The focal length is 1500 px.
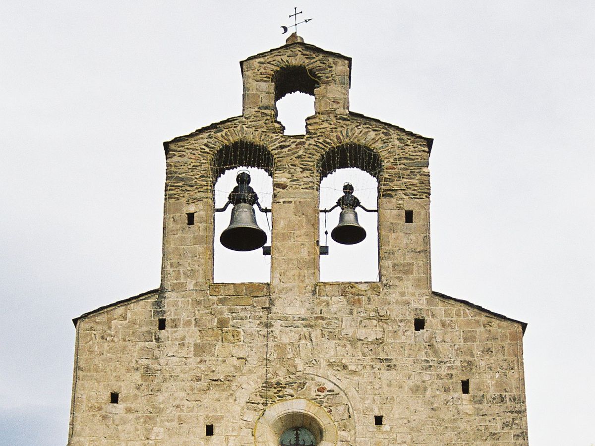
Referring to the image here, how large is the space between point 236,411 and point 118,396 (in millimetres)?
1740

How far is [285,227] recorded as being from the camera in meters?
22.8

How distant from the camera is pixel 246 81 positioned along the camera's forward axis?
79.2ft

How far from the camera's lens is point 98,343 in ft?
72.7

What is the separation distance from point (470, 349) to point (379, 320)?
4.58 feet

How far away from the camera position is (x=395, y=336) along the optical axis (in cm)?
2202

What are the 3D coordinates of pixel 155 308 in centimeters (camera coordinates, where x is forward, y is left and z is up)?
(2236, 212, -128)

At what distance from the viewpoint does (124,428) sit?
70.4 ft

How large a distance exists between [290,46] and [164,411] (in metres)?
6.49

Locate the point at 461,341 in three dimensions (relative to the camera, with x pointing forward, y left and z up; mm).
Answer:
(22000, -2405, -1743)

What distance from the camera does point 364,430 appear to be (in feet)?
70.0

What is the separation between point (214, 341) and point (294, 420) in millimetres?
1674

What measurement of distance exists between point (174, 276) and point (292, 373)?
2.40 meters

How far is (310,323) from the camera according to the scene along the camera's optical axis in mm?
22125

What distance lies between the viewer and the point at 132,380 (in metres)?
21.8

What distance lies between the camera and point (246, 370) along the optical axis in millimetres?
21797

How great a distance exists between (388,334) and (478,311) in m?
1.38

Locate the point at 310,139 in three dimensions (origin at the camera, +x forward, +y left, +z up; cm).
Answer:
(2355, -21, 132)
